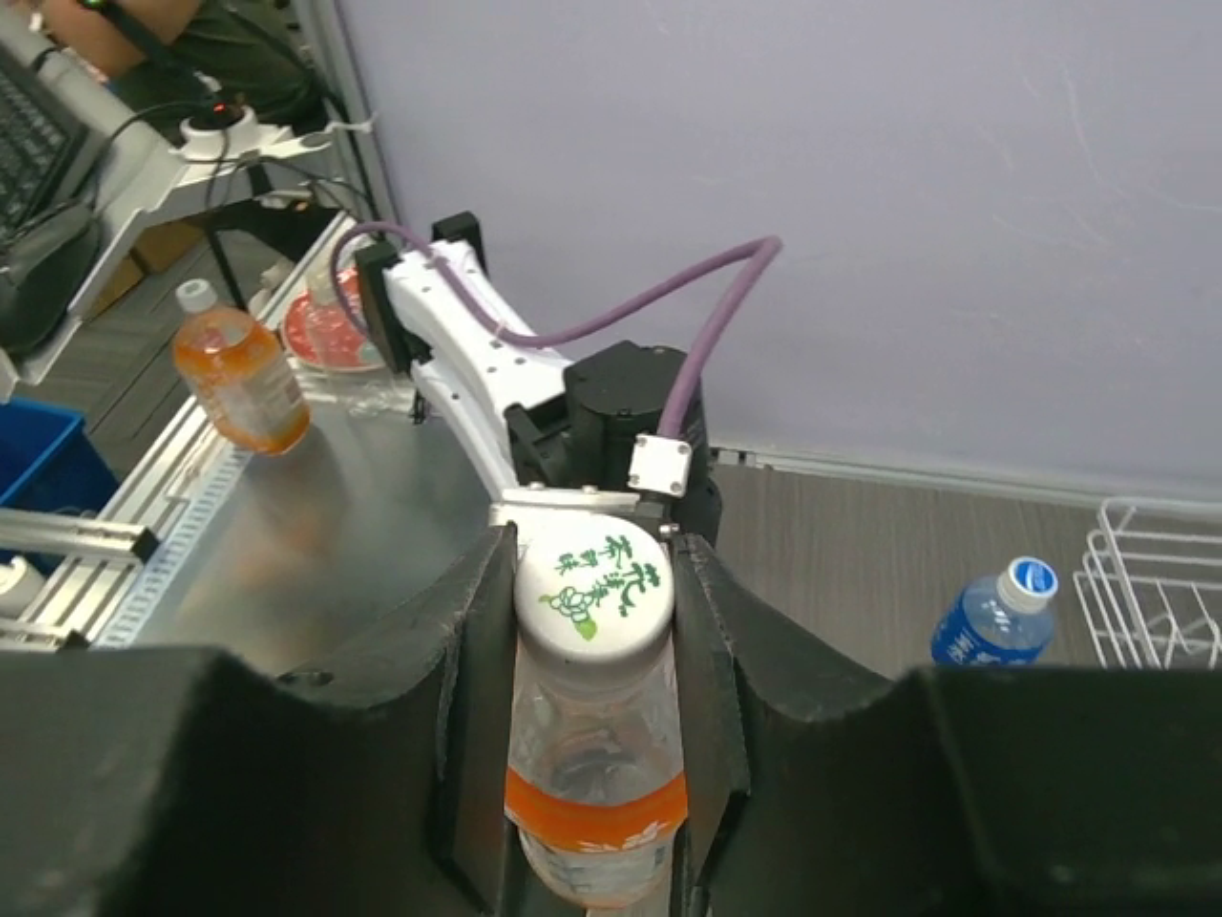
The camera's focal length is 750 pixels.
Would the orange bottle at x=235, y=371 make it through a 4 cm-wide passage?
A) No
B) Yes
A)
Actual length of the orange bottle at x=235, y=371, please.
A) 40 cm
B) 28 cm
C) 20 cm
C)
How far off is the orange bottle at x=235, y=371 from whoever took this picture?
A) 129 cm
B) 75 cm
B)
